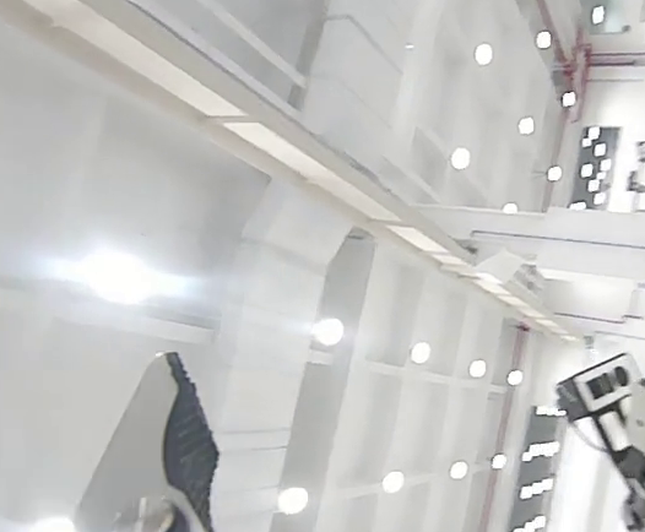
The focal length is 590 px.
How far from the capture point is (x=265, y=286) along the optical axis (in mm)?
3800

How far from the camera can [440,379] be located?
5442mm

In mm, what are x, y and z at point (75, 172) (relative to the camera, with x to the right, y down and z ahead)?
(-1166, -451, 3123)

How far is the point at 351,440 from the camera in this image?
4560 mm

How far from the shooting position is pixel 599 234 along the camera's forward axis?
4606 millimetres

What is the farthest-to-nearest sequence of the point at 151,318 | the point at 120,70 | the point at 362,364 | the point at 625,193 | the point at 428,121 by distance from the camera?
1. the point at 625,193
2. the point at 428,121
3. the point at 362,364
4. the point at 151,318
5. the point at 120,70

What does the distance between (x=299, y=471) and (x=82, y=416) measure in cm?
165.8

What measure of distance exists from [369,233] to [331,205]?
601 millimetres

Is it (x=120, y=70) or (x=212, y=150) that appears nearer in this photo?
(x=120, y=70)

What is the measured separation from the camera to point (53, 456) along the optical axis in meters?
3.16

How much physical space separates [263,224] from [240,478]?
1.61 meters

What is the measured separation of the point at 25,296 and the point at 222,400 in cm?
120.7

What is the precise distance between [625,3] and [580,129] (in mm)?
1355

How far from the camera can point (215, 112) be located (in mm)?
3301

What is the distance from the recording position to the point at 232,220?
383.8 cm

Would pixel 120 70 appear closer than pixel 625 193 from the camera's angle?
Yes

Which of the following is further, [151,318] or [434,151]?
[434,151]

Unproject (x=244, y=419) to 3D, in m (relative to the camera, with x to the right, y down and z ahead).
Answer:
(-0.466, 0.955, 3.763)

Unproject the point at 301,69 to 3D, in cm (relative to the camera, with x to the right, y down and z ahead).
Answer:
(-10.9, -129.7, 406.6)

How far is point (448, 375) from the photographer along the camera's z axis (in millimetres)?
5580

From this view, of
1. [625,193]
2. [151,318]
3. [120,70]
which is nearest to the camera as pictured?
[120,70]

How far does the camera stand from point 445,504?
18.458 ft

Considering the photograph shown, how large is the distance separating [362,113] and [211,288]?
60.87 inches
